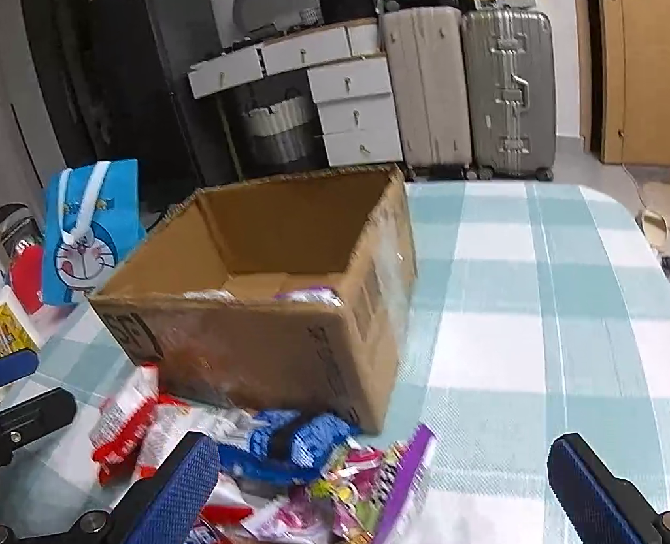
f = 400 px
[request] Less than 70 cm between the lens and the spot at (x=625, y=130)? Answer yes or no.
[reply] No
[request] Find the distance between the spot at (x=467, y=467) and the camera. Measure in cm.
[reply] About 19.7 cm.
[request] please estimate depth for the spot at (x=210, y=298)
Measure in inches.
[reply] Approximately 8.1 in.
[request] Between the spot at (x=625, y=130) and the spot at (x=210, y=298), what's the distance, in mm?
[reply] I get 2215 mm.
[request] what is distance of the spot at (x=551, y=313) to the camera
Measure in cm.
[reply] Estimated at 28.1 cm.
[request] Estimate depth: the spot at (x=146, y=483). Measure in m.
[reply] About 0.077 m.
